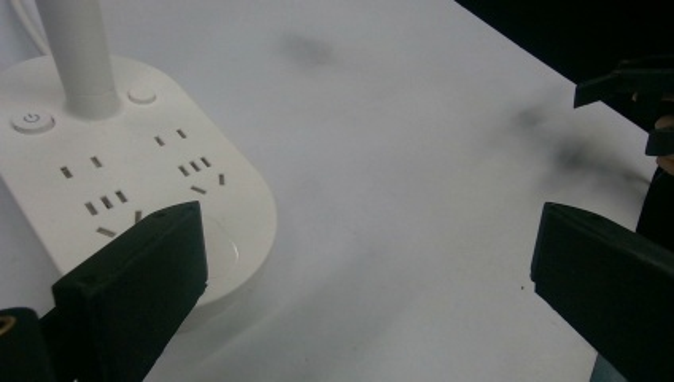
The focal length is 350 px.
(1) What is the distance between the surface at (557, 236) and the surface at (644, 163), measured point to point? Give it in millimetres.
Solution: 510 millimetres
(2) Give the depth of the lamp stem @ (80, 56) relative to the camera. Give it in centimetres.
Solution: 15.3 centimetres
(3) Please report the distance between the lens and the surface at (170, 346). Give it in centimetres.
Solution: 15.5 centimetres
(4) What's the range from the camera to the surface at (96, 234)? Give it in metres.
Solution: 0.145 metres
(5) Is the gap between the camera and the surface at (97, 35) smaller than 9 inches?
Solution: yes
